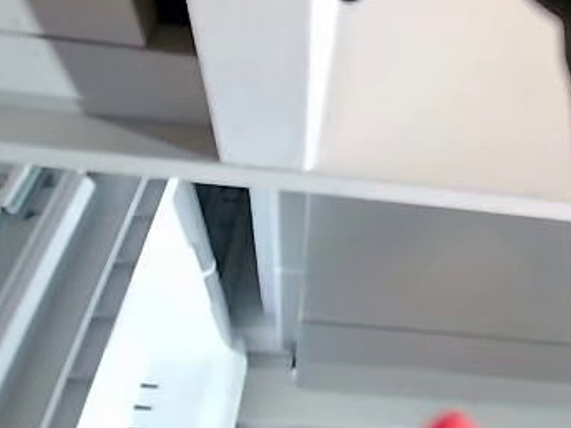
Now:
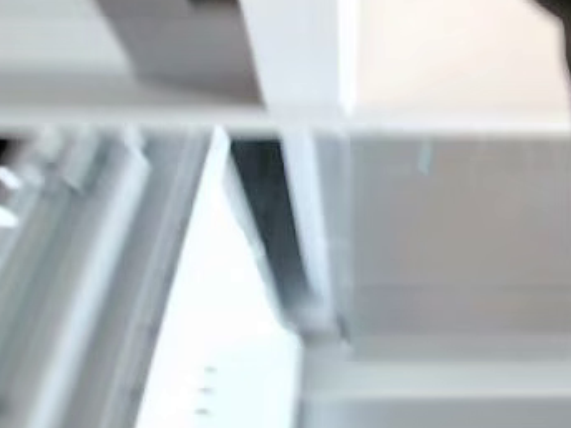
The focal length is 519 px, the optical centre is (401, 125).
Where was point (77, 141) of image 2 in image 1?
[21, 159]
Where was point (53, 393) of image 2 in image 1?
out of view
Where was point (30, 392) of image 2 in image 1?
out of view
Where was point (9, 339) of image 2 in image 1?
out of view
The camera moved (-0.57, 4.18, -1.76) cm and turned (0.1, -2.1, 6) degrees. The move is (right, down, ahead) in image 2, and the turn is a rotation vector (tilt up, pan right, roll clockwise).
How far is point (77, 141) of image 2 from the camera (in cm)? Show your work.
Same point in image 1: (21, 159)
Lens distortion: small
Corrected for the turn = (21, 159) rotated by (-0.1, 2.1, -6) degrees = (55, 197)
Shift in y = 197 - 141 = 56 px
Pixels from centre = 197 - 125 = 72 px
Depth = (focal length * move down - pixels from centre * move ahead) / shift = (519 * 4.18 - 72 * (-1.76)) / 56 = (2169.42 - (-126.72)) / 56 = 2296.14 / 56 = 41.0 cm
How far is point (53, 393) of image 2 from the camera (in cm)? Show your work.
Same point in image 1: out of view, so can't triangulate
Depth ≈ 31.2 cm
